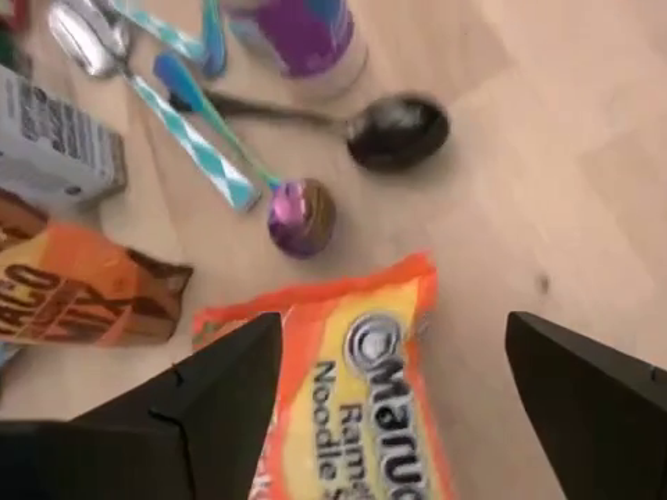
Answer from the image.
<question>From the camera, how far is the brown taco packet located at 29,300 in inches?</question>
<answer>6.4 inches</answer>
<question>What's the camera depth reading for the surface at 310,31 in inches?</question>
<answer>7.5 inches</answer>
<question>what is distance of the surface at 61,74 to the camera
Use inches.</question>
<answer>12.4 inches</answer>
